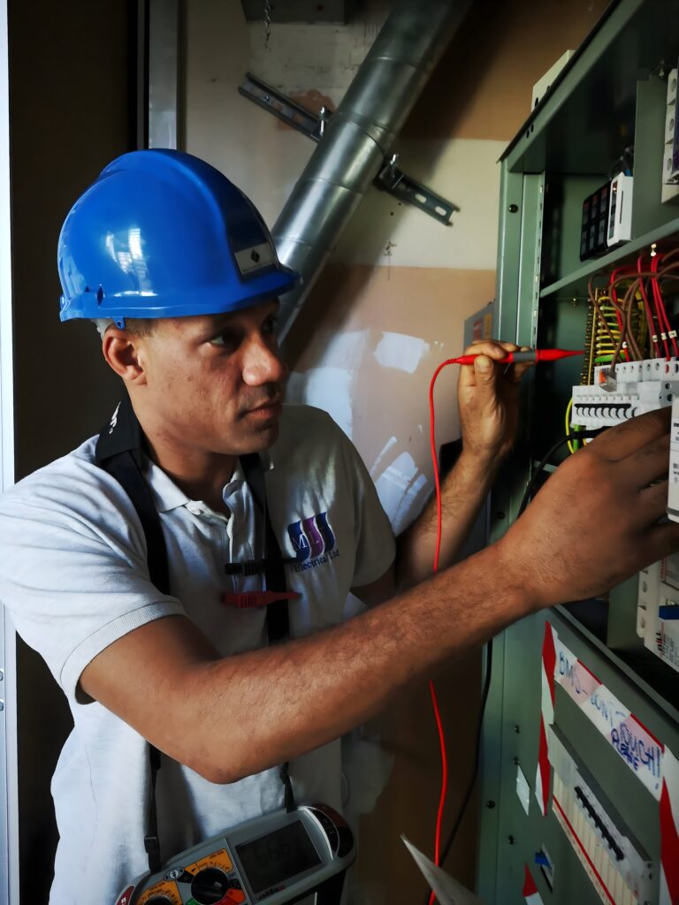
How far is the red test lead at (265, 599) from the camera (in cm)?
98.4
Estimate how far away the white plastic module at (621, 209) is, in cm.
94.8
